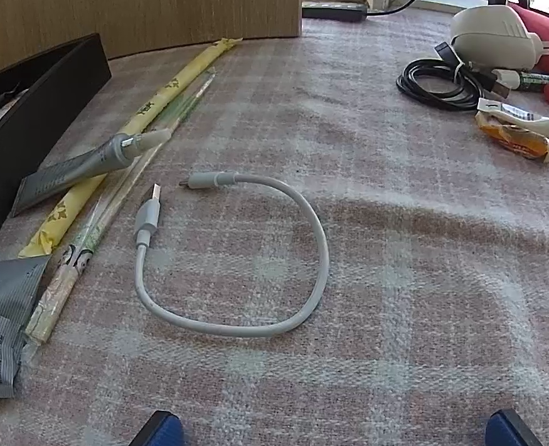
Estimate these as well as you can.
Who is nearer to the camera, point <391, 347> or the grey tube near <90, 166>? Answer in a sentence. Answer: Checking point <391, 347> against the grey tube near <90, 166>, the one with less depth is point <391, 347>.
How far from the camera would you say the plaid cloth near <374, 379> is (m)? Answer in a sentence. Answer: The plaid cloth near <374, 379> is at a depth of 0.114 m.
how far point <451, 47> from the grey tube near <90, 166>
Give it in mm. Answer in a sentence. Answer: The distance separating point <451, 47> and the grey tube near <90, 166> is roughly 270 mm.
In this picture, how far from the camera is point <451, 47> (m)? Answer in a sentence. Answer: The range from the camera to point <451, 47> is 0.266 m.
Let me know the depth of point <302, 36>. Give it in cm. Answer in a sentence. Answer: The depth of point <302, 36> is 32.5 cm.
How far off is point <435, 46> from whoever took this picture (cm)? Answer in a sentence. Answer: The depth of point <435, 46> is 30.1 cm.
